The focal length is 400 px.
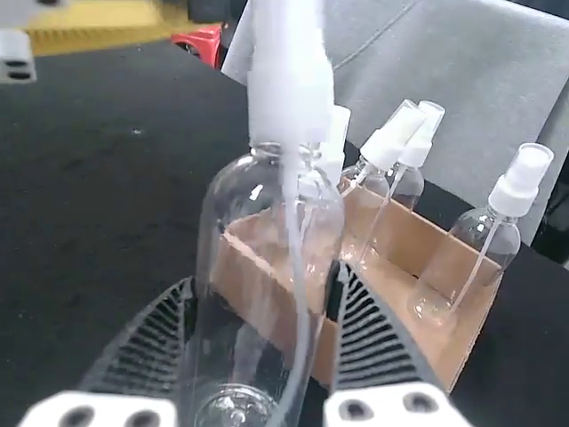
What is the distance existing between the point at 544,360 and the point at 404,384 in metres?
0.284

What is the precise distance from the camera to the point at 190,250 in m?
0.305

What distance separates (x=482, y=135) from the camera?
528mm

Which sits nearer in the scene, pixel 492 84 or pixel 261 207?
pixel 261 207

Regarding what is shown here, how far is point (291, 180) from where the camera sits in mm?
104

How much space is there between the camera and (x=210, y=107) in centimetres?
50.9

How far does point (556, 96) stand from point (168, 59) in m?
0.517

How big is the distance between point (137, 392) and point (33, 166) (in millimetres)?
324

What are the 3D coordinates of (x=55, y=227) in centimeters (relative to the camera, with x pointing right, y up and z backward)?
(-16.3, -1.4, -29.5)

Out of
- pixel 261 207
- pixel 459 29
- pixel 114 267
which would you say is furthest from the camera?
pixel 459 29

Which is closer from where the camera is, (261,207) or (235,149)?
(261,207)

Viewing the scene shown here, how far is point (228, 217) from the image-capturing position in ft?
0.358

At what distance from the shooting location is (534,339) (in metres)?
0.311

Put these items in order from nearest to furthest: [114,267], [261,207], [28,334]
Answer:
[261,207] < [28,334] < [114,267]

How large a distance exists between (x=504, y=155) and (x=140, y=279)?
1.551 feet

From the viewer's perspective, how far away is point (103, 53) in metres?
0.567

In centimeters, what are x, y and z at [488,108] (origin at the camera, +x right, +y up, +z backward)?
(26.4, 12.7, -51.3)

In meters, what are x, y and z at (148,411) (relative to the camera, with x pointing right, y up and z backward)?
(-0.024, -0.037, -0.074)

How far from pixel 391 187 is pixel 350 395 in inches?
9.08

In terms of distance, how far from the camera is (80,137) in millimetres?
395

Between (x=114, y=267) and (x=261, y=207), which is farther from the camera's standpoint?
(x=114, y=267)

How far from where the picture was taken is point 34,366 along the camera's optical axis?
0.215 m

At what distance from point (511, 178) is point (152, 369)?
8.97 inches
